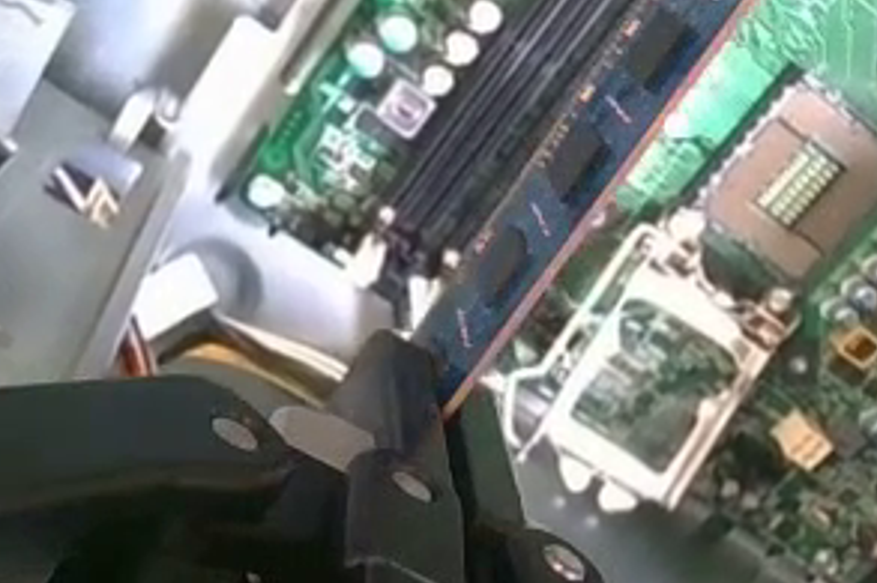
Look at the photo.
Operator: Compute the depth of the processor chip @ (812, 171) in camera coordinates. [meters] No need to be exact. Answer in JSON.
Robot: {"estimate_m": 0.30}
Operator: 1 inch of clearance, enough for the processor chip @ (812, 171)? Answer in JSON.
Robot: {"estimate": false}
